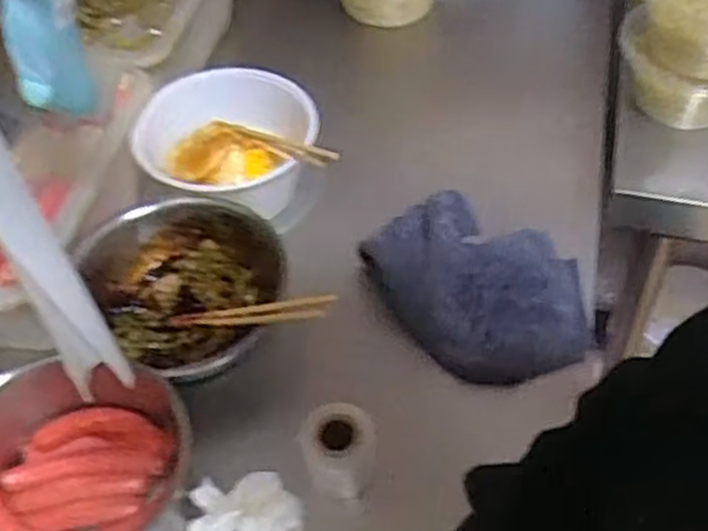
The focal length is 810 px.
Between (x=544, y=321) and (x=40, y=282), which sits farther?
(x=544, y=321)

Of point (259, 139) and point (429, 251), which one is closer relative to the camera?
point (429, 251)

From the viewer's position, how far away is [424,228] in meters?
0.749

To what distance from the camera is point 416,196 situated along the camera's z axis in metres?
1.201

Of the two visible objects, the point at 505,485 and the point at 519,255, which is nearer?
the point at 505,485

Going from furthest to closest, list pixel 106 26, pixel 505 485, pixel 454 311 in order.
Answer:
pixel 106 26 > pixel 454 311 > pixel 505 485

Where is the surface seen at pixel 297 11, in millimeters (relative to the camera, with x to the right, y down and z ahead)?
(-68, -320, 1056)

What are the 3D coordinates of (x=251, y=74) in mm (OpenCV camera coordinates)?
(-99, -191, 844)

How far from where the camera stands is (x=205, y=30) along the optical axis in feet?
3.699

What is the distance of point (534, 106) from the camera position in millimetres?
1189

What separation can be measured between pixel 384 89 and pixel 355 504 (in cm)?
63.0

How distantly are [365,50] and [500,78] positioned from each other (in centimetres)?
20.5

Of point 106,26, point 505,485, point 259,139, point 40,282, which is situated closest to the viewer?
point 505,485

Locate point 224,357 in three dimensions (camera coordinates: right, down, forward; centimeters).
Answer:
(-10.1, 7.3, 67.0)

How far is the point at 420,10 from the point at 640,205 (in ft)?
1.261

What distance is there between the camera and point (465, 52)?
110.6 cm

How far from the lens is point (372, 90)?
110.9 centimetres

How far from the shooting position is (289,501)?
639mm

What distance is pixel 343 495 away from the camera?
646 mm

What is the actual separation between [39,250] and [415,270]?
316 mm

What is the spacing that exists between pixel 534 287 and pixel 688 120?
0.313 m

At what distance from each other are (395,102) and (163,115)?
1.106 feet

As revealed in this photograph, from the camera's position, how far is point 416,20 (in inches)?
40.89
